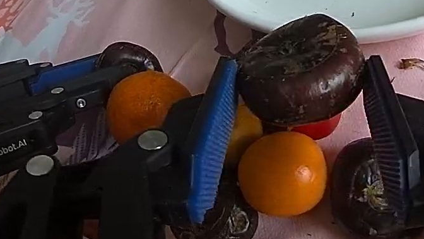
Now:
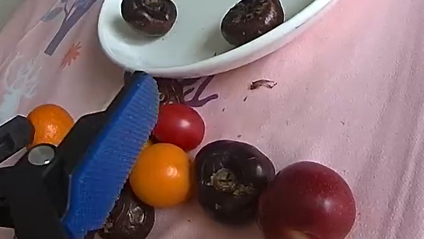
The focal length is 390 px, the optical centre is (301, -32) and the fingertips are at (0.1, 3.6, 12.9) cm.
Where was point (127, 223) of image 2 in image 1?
[225, 233]
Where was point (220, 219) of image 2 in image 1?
out of view
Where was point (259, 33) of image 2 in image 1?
[420, 8]
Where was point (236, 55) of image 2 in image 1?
[390, 30]
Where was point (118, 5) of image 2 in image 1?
out of view
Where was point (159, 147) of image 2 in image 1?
[285, 138]
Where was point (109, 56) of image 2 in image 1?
out of view
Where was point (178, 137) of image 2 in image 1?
[312, 124]
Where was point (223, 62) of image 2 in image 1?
[371, 35]
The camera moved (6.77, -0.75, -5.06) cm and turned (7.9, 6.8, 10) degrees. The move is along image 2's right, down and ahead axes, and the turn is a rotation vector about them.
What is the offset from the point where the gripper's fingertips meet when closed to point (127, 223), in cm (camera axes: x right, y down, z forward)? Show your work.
Same point in image 1: (225, 233)
Lens distortion: too large to triangulate
Depth by eye ≈ 15.8 cm
Right of the camera ≈ -9.2 cm
Down from the camera ≈ 13.4 cm
Offset = (right, down, depth) − fingertips = (-9.2, 13.4, 15.8) − (0.1, 3.6, 12.9) = (-9.3, 9.8, 2.9) cm
Between the fingers? no
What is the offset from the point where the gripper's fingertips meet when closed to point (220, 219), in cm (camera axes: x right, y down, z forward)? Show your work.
Same point in image 1: out of view, so can't triangulate
Depth by eye ≈ 15.4 cm
Right of the camera ≈ -3.8 cm
Down from the camera ≈ 11.8 cm
Offset = (right, down, depth) − fingertips = (-3.8, 11.8, 15.4) − (0.1, 3.6, 12.9) = (-3.9, 8.2, 2.5) cm
Between the fingers? no
